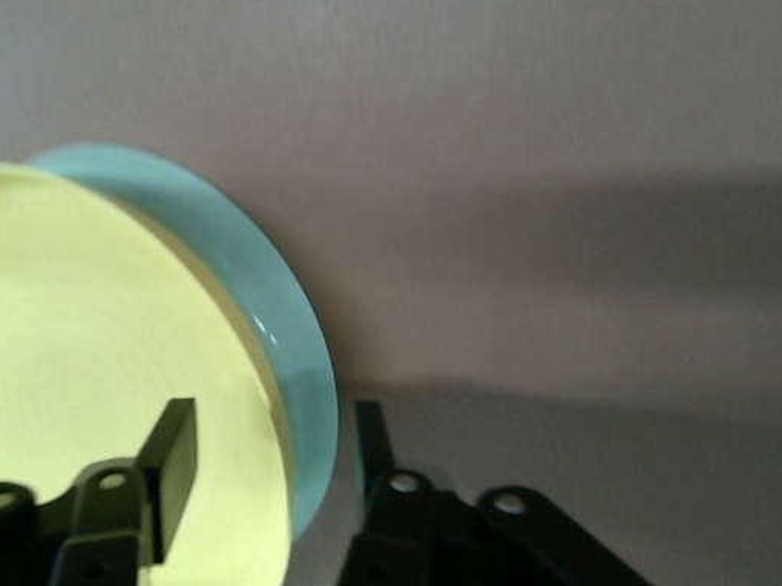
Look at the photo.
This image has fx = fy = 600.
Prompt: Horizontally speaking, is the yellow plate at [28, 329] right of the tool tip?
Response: No.

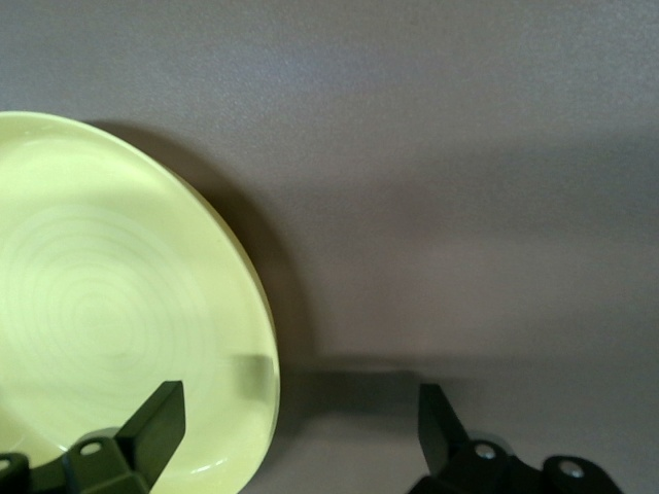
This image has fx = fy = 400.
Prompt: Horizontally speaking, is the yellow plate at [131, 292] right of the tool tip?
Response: No.

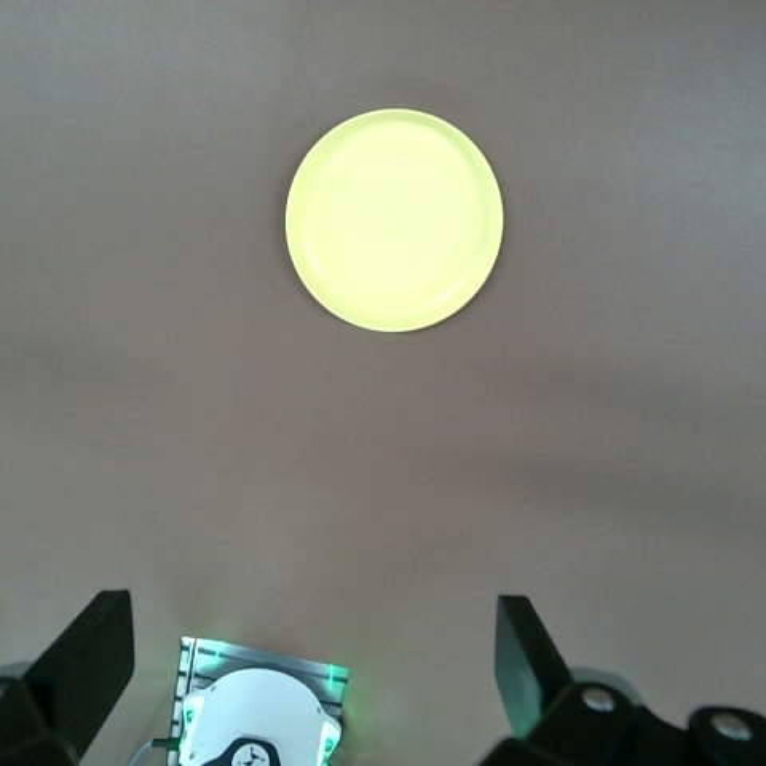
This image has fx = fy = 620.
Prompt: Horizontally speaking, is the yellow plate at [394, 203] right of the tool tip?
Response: Yes.

